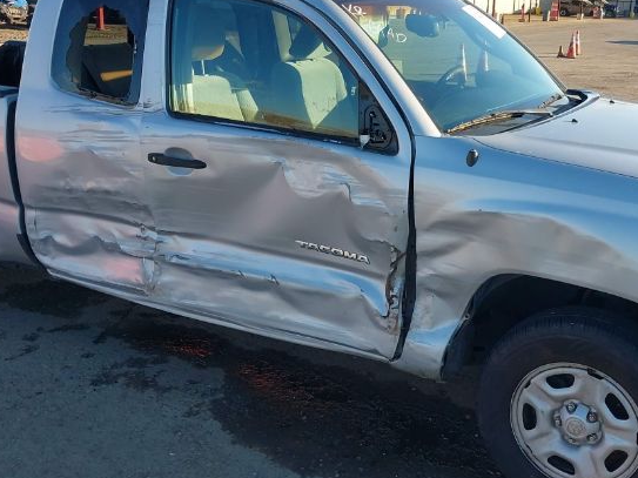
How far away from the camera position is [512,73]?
148 inches

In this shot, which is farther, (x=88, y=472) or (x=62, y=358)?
(x=62, y=358)

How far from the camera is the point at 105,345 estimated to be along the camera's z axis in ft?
14.3

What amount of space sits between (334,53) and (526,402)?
1.56m

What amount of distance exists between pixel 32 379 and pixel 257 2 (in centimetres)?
216

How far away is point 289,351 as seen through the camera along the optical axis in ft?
14.0

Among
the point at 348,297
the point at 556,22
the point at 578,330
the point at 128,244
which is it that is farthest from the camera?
the point at 556,22

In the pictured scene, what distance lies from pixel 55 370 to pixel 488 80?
103 inches

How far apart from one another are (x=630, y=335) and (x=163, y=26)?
7.82 feet

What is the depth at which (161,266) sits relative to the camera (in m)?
3.68

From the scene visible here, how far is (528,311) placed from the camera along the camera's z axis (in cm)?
314

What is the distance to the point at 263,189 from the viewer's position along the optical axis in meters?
3.26

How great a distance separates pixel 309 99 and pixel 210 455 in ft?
5.08

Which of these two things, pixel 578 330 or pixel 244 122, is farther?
pixel 244 122

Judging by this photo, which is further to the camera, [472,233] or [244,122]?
[244,122]

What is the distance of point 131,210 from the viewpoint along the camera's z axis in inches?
145

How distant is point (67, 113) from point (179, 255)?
892 mm

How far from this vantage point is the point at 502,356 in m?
2.85

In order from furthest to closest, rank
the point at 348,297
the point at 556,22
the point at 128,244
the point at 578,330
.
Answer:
the point at 556,22
the point at 128,244
the point at 348,297
the point at 578,330

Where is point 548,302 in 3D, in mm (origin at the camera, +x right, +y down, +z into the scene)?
(915, 254, 3042)

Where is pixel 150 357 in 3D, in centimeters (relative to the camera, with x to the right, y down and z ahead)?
(-89, 63, 423)

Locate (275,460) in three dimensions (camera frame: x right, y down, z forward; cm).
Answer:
(-18, 93, 327)

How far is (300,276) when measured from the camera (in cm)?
325
